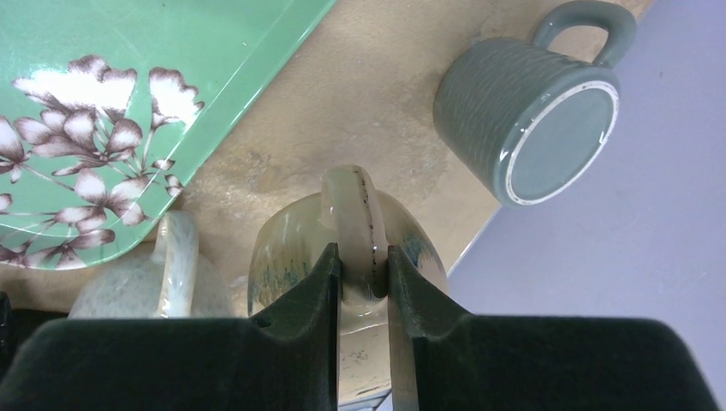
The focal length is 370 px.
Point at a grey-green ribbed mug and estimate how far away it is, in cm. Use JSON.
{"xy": [527, 102], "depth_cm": 20.9}
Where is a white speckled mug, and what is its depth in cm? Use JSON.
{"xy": [162, 282], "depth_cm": 19.8}
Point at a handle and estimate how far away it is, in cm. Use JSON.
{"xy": [558, 21], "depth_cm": 26.1}
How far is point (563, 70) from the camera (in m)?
0.21
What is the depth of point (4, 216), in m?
0.20
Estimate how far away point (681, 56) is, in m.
0.34
